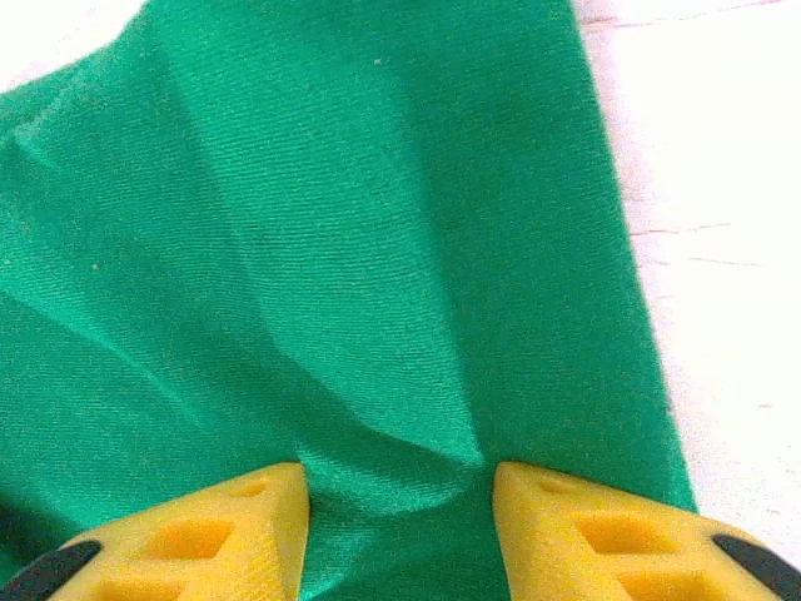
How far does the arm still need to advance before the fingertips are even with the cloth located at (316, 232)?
About 2.0 centimetres.
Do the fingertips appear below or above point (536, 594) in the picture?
In the picture, the fingertips are above point (536, 594).
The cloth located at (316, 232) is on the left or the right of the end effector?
The cloth located at (316, 232)? left.
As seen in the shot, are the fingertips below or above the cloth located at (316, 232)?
The fingertips appear below the cloth located at (316, 232) in the shot.
